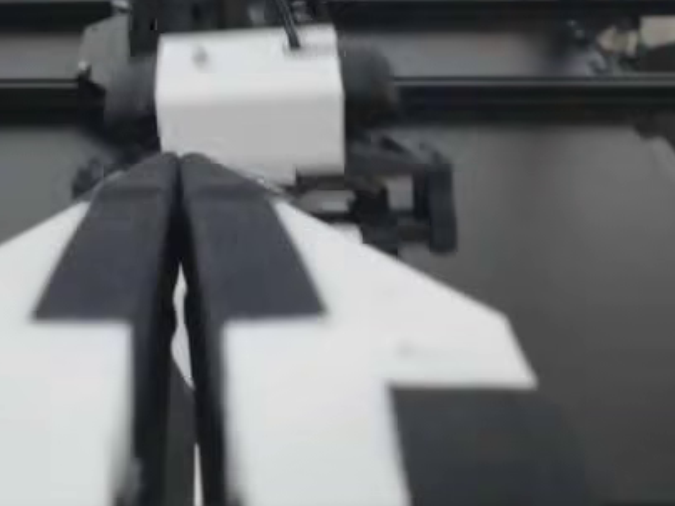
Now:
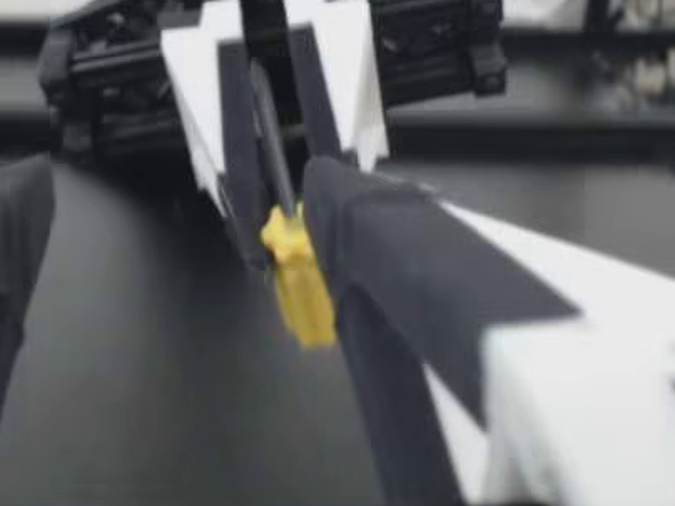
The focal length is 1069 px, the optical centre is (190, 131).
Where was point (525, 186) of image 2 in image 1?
[502, 144]
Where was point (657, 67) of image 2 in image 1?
[630, 33]
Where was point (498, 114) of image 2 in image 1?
[479, 79]
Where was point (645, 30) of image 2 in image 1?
out of view
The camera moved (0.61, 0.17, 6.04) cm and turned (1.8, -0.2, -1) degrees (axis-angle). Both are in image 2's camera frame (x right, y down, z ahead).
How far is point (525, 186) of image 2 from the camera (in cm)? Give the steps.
In image 1: (502, 144)
Lens distortion: small
Without the rotation = (502, 144) rotated by (-1.8, 0.2, 1) degrees = (506, 183)
Parallax in x = 506 − 525 = -19 px
Pixels from centre = 506 − 190 = 316 px
Depth = (focal length × move right − pixels from centre × move ahead) ÷ parallax = (1069 × 0.61 − 316 × 6.04) ÷ (-19) = (652.09 − 1908.64) ÷ (-19) = -1256.55 ÷ (-19) = 66.1 cm
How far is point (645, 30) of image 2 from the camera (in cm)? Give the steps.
In image 1: out of view, so can't triangulate
Estimated depth ≈ 85.3 cm
